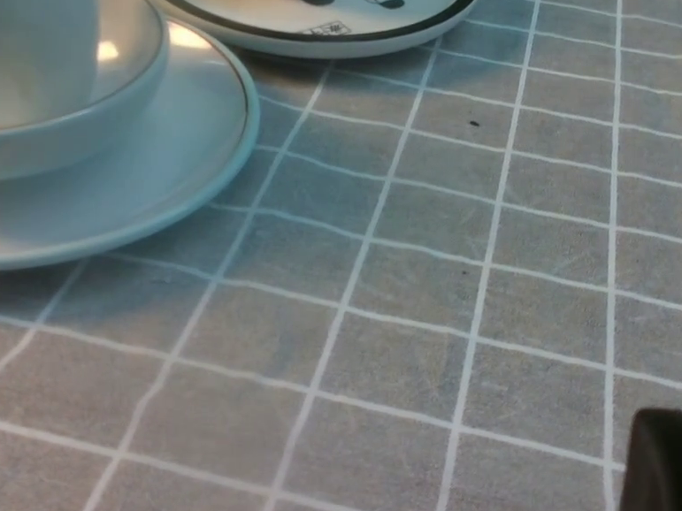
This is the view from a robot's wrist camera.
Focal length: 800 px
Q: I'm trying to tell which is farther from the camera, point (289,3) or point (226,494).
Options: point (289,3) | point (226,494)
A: point (289,3)
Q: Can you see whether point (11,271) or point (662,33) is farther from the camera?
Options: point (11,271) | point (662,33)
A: point (662,33)
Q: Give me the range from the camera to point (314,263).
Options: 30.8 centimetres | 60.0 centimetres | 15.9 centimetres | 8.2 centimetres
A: 30.8 centimetres
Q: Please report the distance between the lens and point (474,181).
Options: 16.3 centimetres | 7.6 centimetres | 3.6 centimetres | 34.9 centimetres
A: 34.9 centimetres
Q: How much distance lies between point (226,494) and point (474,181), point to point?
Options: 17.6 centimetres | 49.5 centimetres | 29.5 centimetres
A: 17.6 centimetres
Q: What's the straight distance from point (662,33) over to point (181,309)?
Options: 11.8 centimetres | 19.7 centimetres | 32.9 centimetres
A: 32.9 centimetres
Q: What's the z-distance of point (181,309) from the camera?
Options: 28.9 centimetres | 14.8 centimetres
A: 28.9 centimetres
